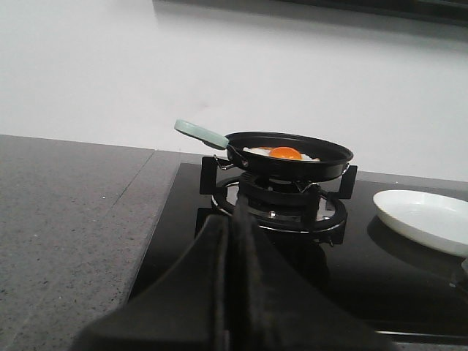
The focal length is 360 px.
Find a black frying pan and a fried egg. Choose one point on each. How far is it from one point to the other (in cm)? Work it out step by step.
Black frying pan: at (283, 171), depth ≈ 38.9 cm
Fried egg: at (287, 153), depth ≈ 46.4 cm
Difference across the image ≈ 2.6 cm
Depth difference = 46.4 - 38.9 = 7.5 cm
Distance = √(difference across the image² + depth difference²) = √(2.6² + 7.5²) = 7.9 cm
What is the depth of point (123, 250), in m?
0.339
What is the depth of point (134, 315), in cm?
6.0
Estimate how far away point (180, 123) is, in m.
0.365
